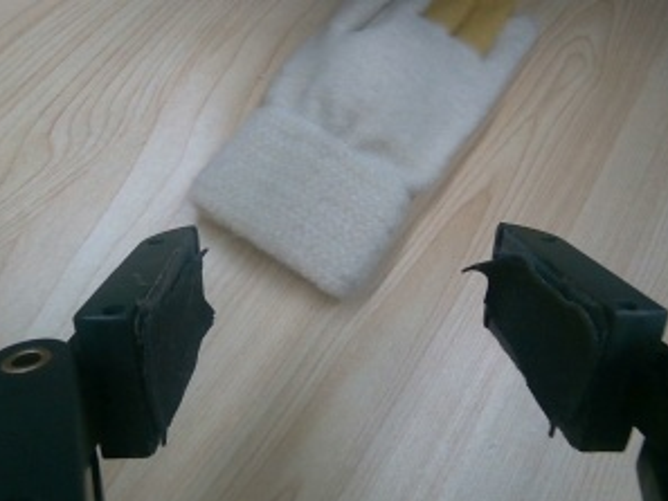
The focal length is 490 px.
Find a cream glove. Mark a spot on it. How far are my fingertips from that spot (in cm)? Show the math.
Where the fingertips would meet: pixel (336, 248), depth: about 10.8 cm
Cream glove: pixel (383, 95), depth: about 19.4 cm
Ahead = object depth - fingertip depth = 19.4 - 10.8 = 8.6 cm
Right of the fingertips: about 2.2 cm
Down from the fingertips: about -6.5 cm
Straight-line distance = sqrt(ahead^2 + right^2 + down^2) = sqrt(8.6^2 + 2.2^2 + (-6.5)^2) = 11.0 cm
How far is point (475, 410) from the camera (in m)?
0.175
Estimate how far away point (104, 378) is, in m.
0.073
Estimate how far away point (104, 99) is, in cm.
20.9
